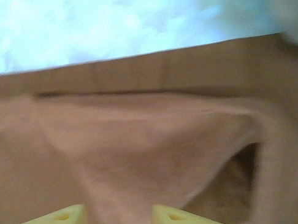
> How far is the cloth at (106,153) laterally from where the fingertips are in cm? Round it.
About 1 cm left, I think.
> What's the approach distance from the fingertips to the cloth at (106,153) in cm? Round it.
About 14 cm, forward only.
